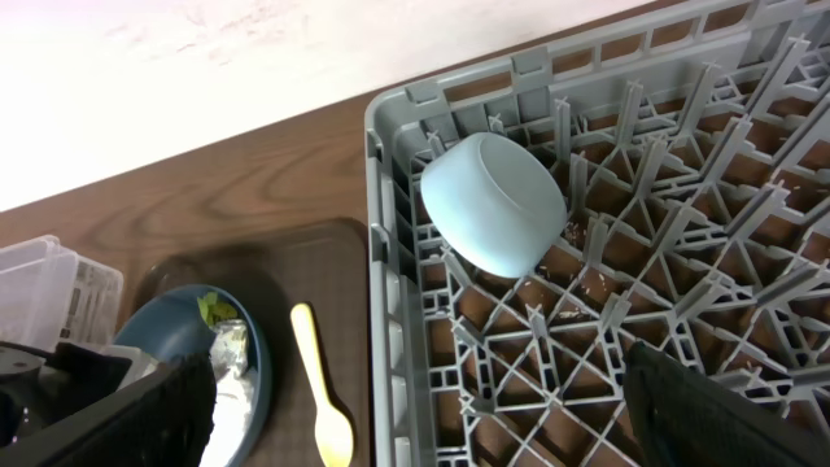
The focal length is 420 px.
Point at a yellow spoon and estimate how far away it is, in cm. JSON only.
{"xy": [332, 427], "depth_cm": 36.5}
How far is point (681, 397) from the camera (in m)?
0.076
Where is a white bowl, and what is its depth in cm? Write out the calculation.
Location: (494, 201)
Edge pixels: (445, 153), (544, 252)
Size in the image = sqrt((544 - 445)^2 + (252 - 153)^2) = 140 px
True size ≈ 10.2 cm
Depth = focal length * true size / size in the image = 420 * 10.2 / 140 = 30.6 cm
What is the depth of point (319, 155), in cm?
51.3
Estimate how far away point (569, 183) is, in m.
0.352
